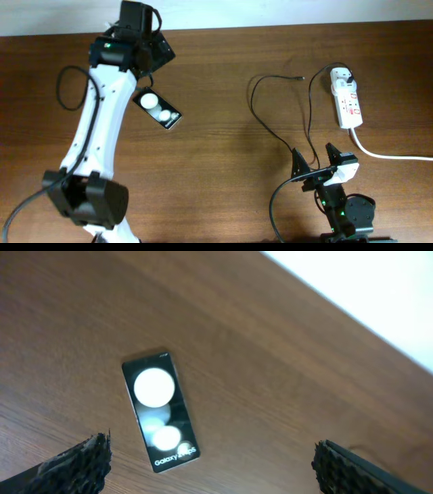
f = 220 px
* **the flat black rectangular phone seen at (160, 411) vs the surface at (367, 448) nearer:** the flat black rectangular phone seen at (160, 411)
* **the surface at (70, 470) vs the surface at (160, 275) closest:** the surface at (70, 470)
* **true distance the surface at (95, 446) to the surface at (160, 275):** 31.5 cm
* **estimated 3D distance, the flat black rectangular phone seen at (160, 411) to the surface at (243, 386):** 13.3 cm
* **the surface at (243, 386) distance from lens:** 35.2 cm
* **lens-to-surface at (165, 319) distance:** 33.4 cm
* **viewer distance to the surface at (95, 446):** 8.2 cm
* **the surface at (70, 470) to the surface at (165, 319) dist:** 29.0 cm
